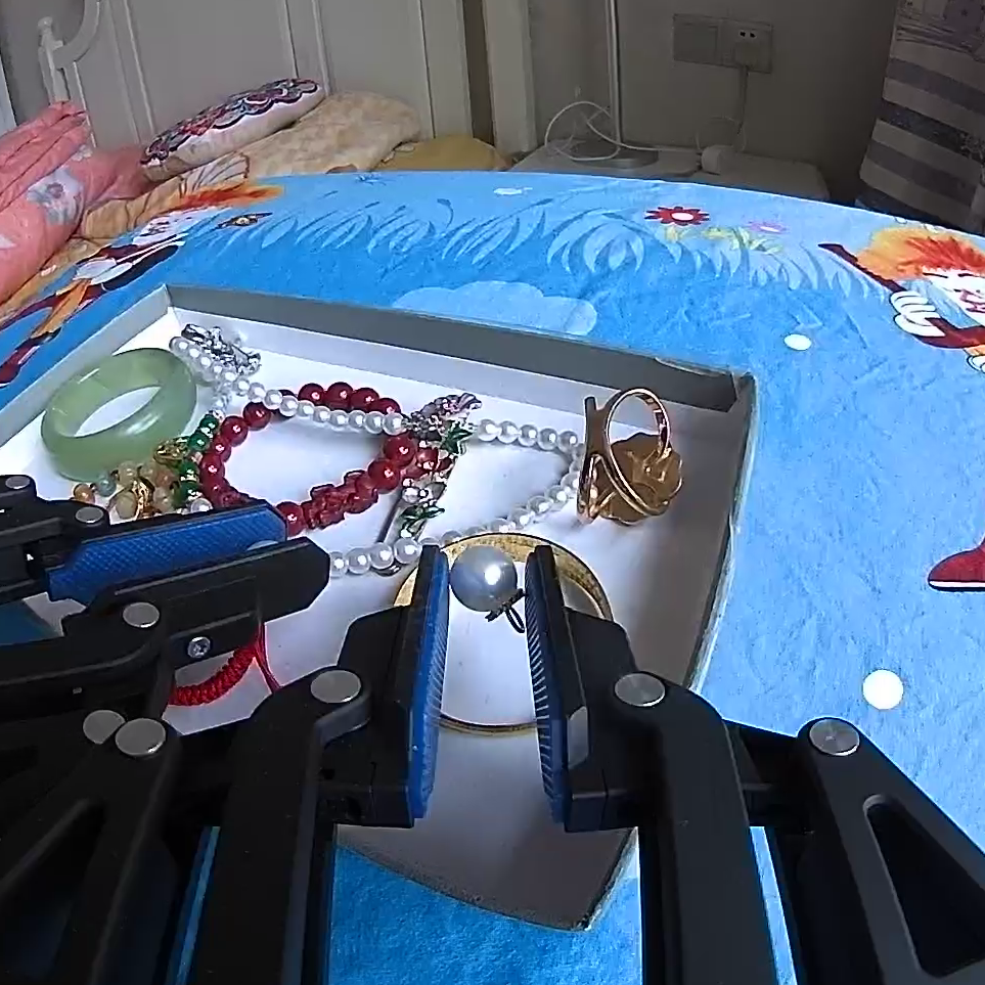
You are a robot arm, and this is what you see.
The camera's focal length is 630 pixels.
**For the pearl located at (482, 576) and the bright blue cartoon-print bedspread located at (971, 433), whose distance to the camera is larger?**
The bright blue cartoon-print bedspread.

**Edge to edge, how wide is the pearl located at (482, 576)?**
1.3 cm.

